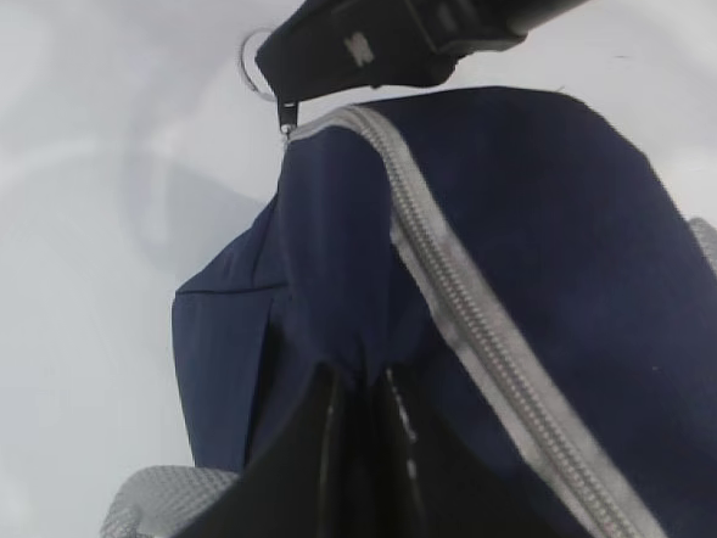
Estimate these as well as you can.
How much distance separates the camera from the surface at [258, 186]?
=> 15.7 in
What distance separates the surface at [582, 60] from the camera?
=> 17.3 in
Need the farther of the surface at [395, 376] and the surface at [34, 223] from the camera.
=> the surface at [34, 223]
